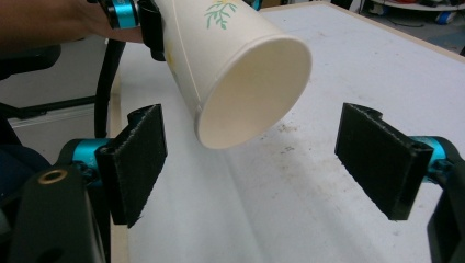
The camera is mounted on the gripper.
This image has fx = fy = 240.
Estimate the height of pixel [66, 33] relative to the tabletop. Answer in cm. approx. 8.7 cm
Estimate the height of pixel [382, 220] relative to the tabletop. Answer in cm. approx. 0.0 cm
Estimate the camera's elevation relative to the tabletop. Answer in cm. approx. 18.2 cm
